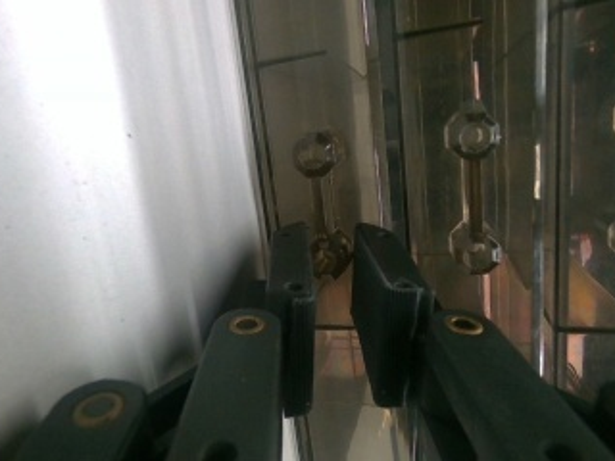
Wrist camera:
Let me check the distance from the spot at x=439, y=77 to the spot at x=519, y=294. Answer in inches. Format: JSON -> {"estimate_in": 2.0}
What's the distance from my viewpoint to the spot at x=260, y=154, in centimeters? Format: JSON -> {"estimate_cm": 9.9}
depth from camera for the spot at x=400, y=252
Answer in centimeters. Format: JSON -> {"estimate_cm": 8.2}
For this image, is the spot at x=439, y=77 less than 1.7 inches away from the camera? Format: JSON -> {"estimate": false}
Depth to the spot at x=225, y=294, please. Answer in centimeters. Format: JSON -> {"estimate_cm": 8.8}
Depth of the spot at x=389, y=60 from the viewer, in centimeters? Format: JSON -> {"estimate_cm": 9.5}
